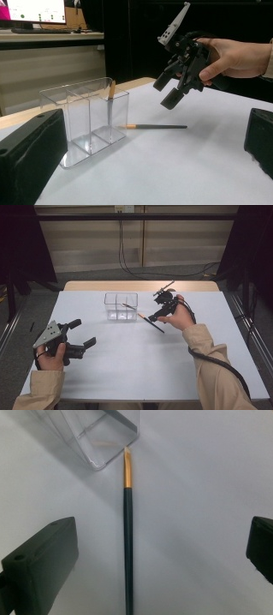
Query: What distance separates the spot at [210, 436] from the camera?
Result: 17.6 cm
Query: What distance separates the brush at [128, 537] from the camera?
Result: 15.0 cm
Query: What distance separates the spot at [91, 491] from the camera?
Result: 16.4 cm
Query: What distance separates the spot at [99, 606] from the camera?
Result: 14.0 cm
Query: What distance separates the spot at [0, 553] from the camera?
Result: 15.2 cm
